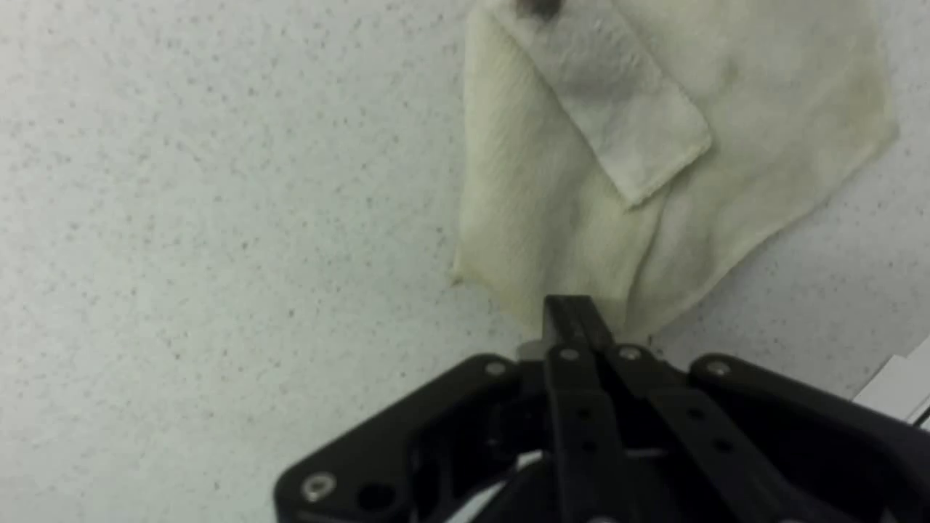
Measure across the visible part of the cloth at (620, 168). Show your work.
Physical size ≈ 15.0 cm
Endpoints: (466, 168), (856, 168)
Size in pixels = 856 − 466 = 390 px
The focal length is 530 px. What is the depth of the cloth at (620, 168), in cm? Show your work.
Distance from the camera = focal length × physical size ÷ size in pixels = 530 × 15.0 ÷ 390 = 20.4 cm
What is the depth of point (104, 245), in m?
0.21
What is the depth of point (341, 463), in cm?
9.1
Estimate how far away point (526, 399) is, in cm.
12.2
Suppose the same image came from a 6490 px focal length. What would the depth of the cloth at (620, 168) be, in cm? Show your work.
Distance from the camera = focal length × physical size ÷ size in pixels = 6490 × 15.0 ÷ 390 = 249.6 cm
